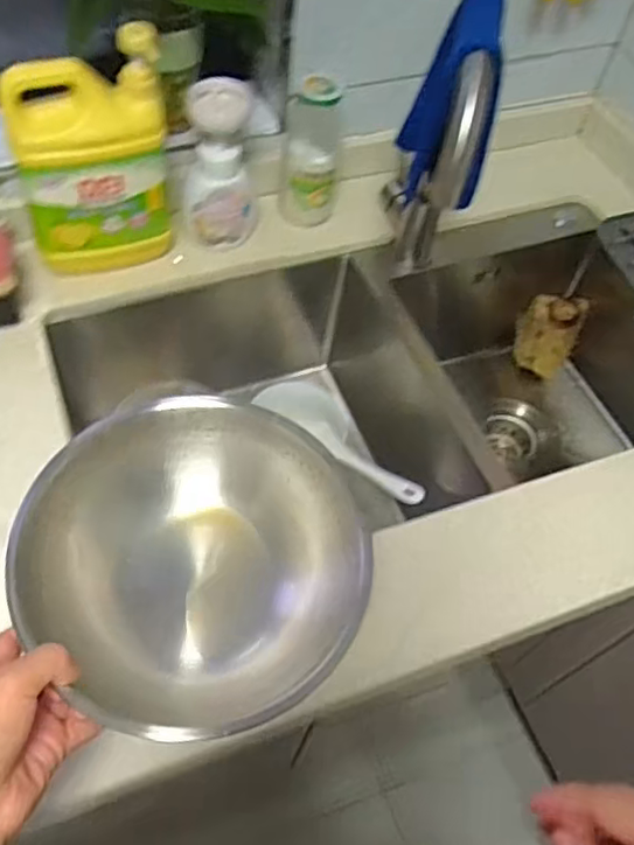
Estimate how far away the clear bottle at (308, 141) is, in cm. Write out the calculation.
Opposite edges: (318, 74), (307, 227)
Physical size ≈ 17.2 cm
Apparent size = sqrt((318 - 307)^2 + (227 - 74)^2) = 153 px
Focal length ≈ 730 px
Depth = focal length * physical size / apparent size = 730 * 17.2 / 153 = 82.1 cm
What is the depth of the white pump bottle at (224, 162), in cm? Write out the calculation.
Opposite edges: (219, 77), (218, 247)
Physical size ≈ 18.5 cm
Apparent size = sqrt((219 - 218)^2 + (247 - 77)^2) = 170 px
Depth = focal length * physical size / apparent size = 730 * 18.5 / 170 = 79.4 cm
